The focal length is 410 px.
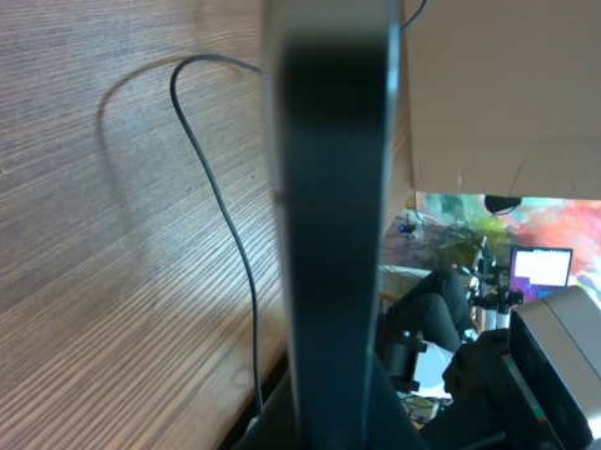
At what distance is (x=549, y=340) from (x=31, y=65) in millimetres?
304

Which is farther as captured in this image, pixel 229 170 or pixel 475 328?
pixel 475 328

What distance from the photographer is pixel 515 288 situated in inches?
90.38

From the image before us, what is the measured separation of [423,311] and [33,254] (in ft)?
5.275

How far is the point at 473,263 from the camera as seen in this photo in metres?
2.280

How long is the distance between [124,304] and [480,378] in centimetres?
26.8

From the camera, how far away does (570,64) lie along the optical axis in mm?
690

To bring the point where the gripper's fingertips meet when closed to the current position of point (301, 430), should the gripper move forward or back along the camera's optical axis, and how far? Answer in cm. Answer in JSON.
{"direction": "back", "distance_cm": 3.3}

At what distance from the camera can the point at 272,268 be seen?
0.495 meters

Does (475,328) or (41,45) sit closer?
(41,45)

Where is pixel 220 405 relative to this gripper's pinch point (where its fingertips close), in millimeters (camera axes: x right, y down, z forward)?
(-92, 160, 348)

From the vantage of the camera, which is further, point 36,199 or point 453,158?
point 453,158

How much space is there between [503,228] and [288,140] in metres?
2.675

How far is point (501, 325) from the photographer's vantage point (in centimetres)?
200.9

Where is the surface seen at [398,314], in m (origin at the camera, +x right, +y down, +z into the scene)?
(0.427, 0.388, 1.725)

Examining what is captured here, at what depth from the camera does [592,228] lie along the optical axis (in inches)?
84.95

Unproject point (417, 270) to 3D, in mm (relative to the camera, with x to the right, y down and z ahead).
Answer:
(655, 256, 2219)

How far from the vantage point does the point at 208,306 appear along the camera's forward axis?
1.345ft

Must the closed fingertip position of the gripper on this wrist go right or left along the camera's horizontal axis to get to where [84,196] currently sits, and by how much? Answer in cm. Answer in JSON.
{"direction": "left", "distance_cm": 15.6}

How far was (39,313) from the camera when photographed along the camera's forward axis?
0.277m

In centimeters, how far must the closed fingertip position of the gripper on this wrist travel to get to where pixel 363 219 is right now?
6.3

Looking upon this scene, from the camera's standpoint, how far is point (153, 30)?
0.323 metres

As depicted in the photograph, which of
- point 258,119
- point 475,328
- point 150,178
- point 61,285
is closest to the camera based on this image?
point 61,285

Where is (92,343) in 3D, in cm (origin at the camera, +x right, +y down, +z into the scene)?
(-15.2, 8.7, 31.0)

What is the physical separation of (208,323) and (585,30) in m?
0.770

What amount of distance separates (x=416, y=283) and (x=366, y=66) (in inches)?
84.29

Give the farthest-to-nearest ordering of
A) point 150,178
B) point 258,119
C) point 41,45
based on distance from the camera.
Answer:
1. point 258,119
2. point 150,178
3. point 41,45
